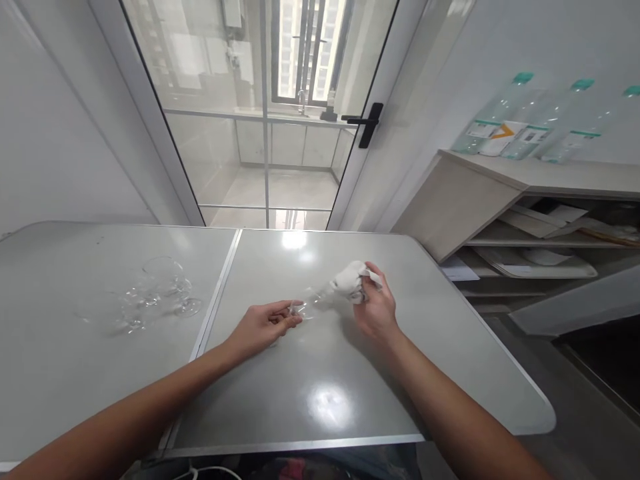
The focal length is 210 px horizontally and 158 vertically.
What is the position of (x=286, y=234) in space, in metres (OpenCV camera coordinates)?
(-0.493, -0.101, 2.992)

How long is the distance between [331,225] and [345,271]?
796 millimetres

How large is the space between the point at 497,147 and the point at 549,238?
16.44 inches

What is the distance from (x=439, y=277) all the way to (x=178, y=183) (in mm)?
1051

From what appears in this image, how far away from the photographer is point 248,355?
0.31 metres

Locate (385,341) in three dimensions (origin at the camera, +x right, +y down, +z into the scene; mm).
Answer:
(105, 220, 347)

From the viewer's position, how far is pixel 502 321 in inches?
53.10

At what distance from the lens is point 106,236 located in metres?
0.54

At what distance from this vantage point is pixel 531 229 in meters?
0.72

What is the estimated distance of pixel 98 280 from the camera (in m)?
0.41

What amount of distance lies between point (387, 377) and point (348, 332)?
10.2cm

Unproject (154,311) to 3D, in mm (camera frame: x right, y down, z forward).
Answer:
(-348, 201, 404)

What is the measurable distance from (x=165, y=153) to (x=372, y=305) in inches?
37.13

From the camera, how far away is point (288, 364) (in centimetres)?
35.7

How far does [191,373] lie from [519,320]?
170.8 cm

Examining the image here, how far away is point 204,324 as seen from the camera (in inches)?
15.72

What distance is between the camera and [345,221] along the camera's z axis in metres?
1.13

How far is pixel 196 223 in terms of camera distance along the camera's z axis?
1.01 meters

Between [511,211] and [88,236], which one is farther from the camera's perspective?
[511,211]
